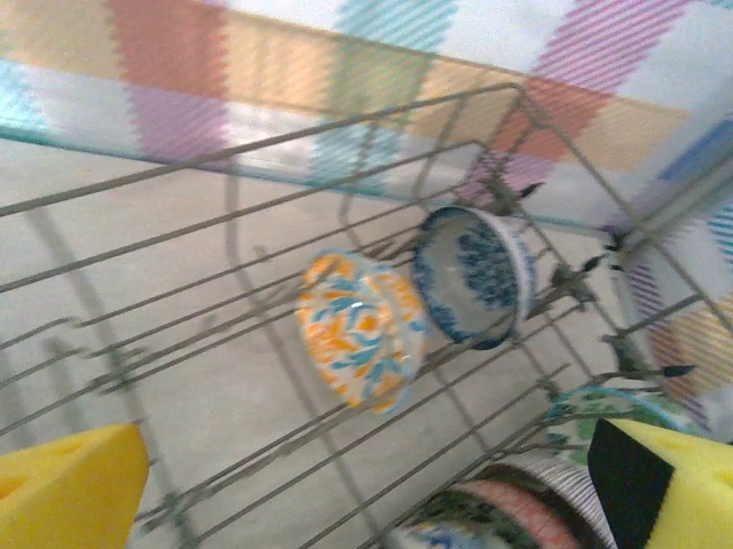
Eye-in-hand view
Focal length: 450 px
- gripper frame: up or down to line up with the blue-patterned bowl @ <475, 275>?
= down
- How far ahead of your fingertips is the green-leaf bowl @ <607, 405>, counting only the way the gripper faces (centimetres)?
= 19
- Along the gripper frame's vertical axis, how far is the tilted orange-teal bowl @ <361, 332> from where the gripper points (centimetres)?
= 12 down
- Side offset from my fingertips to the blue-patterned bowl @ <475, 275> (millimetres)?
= 96 right
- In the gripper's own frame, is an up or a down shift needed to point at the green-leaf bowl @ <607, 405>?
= down
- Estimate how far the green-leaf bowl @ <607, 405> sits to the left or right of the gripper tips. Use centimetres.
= 18 right
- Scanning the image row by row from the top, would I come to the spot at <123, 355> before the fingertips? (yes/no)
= yes
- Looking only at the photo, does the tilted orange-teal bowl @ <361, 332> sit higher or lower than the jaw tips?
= higher
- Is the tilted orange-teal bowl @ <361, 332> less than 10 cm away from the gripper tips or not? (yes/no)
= no
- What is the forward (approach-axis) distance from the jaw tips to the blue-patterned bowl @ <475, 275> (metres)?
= 0.28
